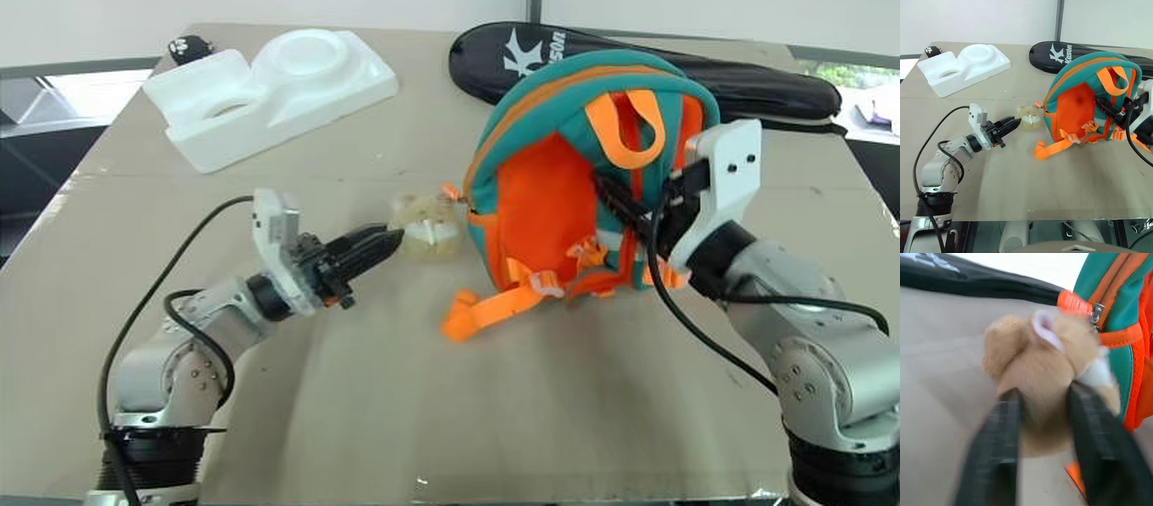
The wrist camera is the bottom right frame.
distance from the toy at (1045, 353) to the surface at (933, 404) is roughly 13.2 cm
The toy at (1045, 353) is at a depth of 9.7 cm.
The camera is separated from the surface at (933, 404) by 18.7 cm.
As for the surface at (1087, 427) and the surface at (963, 391), the farther away is the surface at (963, 391).
Straight-line distance, the surface at (930, 278) to the surface at (926, 328): 14.9 cm.
From the look of it, the surface at (926, 328) is 28.9 cm from the camera.
Comparing the surface at (930, 278) with the surface at (1025, 433), the nearer to the camera is the surface at (1025, 433).
